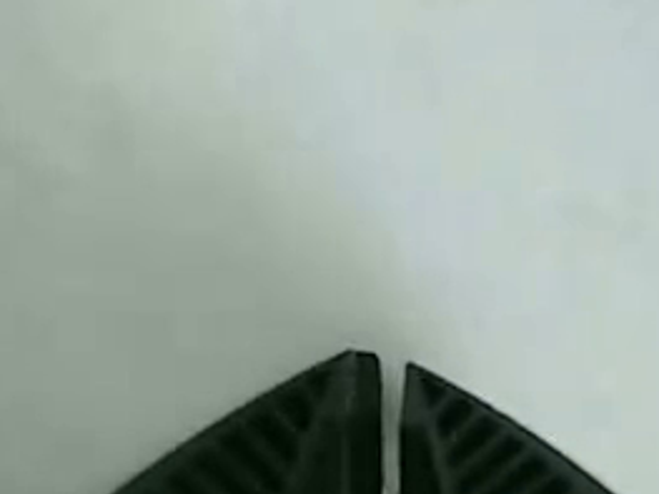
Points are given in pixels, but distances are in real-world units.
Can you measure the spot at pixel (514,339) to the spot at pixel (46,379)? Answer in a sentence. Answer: It's about 5 centimetres.
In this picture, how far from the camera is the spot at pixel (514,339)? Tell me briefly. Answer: Approximately 12 centimetres.
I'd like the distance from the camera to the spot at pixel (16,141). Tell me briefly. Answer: Looks like 13 centimetres.
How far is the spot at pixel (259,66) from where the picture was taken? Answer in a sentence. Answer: It's 12 centimetres away.
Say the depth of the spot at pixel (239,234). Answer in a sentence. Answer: It's 12 centimetres away.
